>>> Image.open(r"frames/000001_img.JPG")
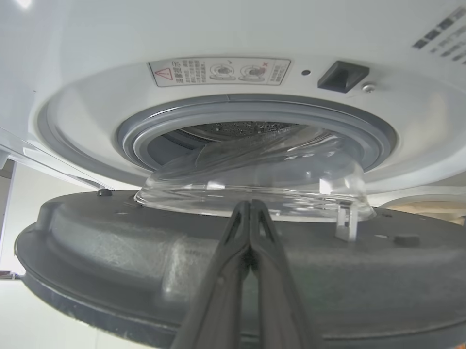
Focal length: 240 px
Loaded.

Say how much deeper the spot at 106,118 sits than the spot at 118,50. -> 0.120m
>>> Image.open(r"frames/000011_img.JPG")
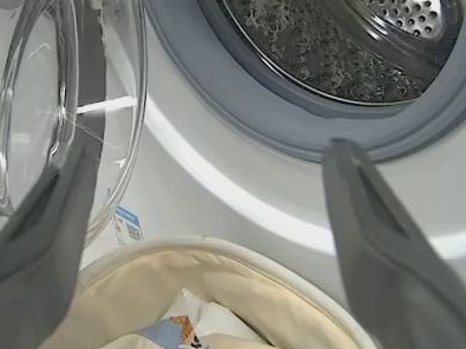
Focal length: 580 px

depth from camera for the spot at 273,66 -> 0.557m
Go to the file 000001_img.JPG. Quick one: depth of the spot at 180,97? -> 0.178m
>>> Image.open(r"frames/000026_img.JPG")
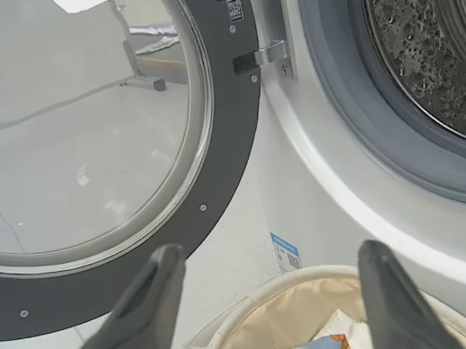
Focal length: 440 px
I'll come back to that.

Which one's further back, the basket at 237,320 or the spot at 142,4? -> the basket at 237,320
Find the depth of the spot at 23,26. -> 0.358m
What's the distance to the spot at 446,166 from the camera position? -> 0.401m
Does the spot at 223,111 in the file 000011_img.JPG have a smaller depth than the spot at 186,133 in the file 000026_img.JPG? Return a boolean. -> false
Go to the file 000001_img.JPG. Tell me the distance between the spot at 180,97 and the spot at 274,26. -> 0.107m
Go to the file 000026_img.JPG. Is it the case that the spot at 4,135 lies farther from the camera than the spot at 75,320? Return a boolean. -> false
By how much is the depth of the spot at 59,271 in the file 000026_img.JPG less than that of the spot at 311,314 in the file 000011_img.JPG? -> 0.085m
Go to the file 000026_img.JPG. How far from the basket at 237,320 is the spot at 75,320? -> 0.164m
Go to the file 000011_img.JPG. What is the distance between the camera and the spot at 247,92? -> 0.525m
